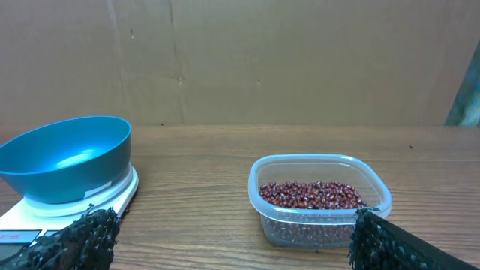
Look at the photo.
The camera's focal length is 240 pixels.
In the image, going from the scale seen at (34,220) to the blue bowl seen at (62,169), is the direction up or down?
Up

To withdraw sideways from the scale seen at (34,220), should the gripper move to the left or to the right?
Right

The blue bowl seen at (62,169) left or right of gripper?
Left

